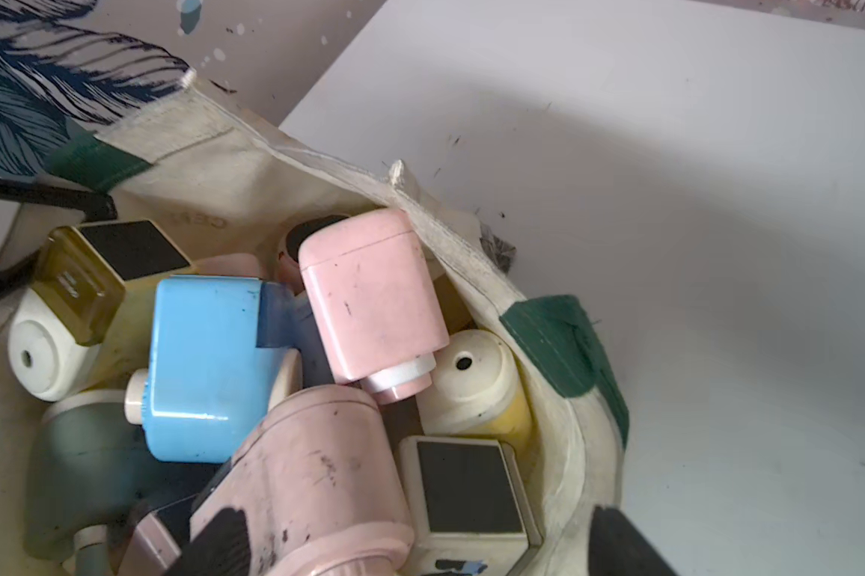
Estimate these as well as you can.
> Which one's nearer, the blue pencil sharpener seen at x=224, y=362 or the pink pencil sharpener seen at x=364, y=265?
pink pencil sharpener
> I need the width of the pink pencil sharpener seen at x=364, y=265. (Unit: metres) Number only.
0.046
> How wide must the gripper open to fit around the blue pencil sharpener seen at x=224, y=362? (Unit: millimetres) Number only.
69
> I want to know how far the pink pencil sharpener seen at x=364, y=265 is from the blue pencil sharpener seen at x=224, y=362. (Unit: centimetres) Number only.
8.9
